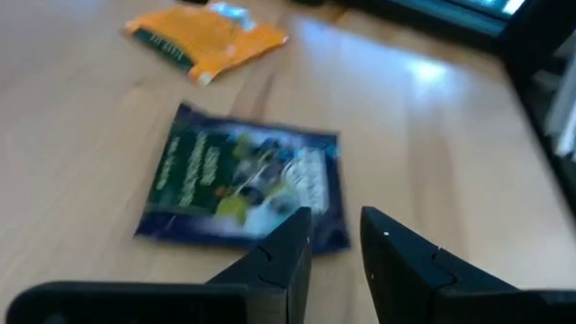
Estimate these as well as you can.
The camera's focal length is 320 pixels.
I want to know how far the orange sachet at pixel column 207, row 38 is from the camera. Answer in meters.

about 0.190 m

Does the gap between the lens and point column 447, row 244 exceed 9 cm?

yes

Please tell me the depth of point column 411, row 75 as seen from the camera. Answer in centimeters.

about 23.4 cm

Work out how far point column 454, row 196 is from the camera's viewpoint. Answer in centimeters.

about 16.2 cm

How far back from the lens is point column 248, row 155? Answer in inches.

about 5.6 in

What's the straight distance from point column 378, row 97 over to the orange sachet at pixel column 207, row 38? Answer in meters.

about 0.112 m

